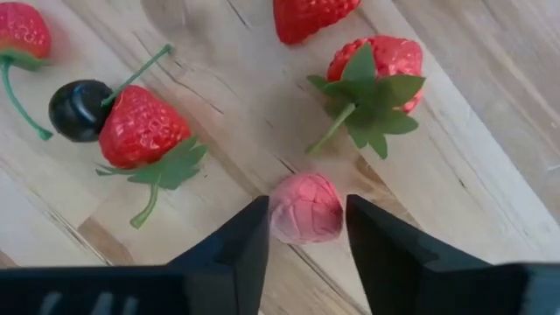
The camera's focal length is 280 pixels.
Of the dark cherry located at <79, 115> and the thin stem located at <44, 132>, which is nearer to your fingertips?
The dark cherry.
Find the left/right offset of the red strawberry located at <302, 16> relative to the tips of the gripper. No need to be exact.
5 mm left.
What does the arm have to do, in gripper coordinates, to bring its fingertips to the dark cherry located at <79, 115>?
89 mm left, then 34 mm up, then 10 mm forward.
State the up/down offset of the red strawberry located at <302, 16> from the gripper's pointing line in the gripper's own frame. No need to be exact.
67 mm up.
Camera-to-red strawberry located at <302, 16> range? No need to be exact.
Roughly 95 mm.
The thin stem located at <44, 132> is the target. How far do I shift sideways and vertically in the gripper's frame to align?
117 mm left, then 23 mm up.
